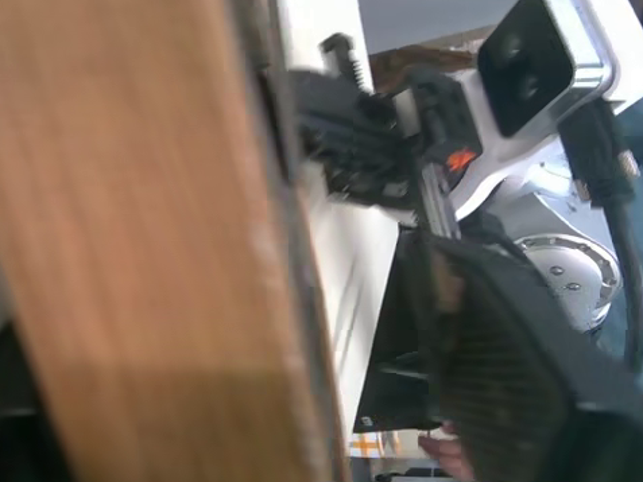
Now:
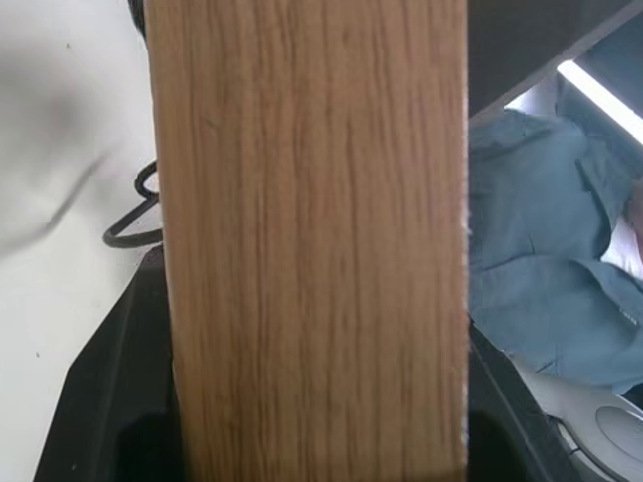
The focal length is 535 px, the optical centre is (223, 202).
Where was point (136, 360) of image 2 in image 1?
on the gripper
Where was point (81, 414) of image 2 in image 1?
on the gripper
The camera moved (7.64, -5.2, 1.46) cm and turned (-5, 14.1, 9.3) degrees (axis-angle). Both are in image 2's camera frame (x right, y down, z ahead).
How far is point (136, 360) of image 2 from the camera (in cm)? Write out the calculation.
Same point in image 1: it moves with the camera, so can't triangulate
Depth ≈ 6.8 cm
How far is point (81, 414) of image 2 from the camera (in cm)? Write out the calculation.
Same point in image 1: it moves with the camera, so can't triangulate
Depth ≈ 6.1 cm
